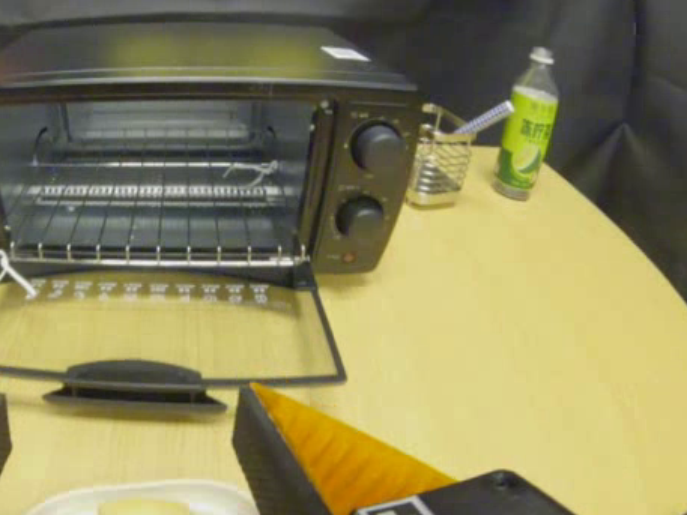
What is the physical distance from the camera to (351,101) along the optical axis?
12.21 inches

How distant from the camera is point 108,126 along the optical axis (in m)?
0.48

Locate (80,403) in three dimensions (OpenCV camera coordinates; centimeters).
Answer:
(-14.8, 10.6, 24.8)

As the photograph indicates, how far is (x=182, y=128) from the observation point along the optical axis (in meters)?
0.51

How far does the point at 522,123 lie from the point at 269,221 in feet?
1.19

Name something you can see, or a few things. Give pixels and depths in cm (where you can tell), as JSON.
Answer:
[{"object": "green bottle", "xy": [526, 126], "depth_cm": 55.2}, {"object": "wire rack", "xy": [155, 225]}, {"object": "round tabletop", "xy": [508, 338], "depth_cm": 40.4}, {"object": "black toaster oven", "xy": [193, 150]}, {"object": "small wire holder", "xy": [439, 167]}]

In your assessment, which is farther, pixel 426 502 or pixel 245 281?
pixel 245 281

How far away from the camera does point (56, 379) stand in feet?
0.77

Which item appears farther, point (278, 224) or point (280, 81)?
point (278, 224)

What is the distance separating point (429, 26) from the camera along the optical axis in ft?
2.33

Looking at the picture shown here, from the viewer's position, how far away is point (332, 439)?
0.12 meters

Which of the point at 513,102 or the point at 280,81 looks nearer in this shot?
the point at 280,81

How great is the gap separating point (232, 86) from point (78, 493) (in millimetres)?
295

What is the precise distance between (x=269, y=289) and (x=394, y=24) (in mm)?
550

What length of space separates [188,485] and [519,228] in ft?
1.53

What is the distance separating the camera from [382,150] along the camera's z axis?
1.052ft

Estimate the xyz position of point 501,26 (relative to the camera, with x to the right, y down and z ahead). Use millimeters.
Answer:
(340, -442, 757)

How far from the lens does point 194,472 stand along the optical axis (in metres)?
0.25
